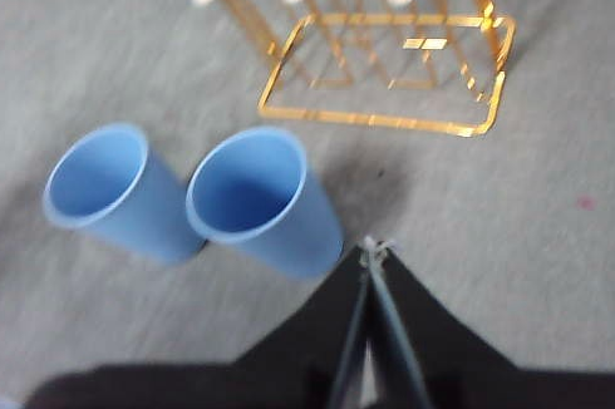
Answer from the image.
Operator: Does reaching the blue cup seen at column 256, row 200 mean moving the hand left or right?
Robot: Left.
Operator: The blue cup seen at column 256, row 200: how far in front of the fingers, along the direction the hand points, in centimetres? A rough figure will do.
Robot: 27 cm.
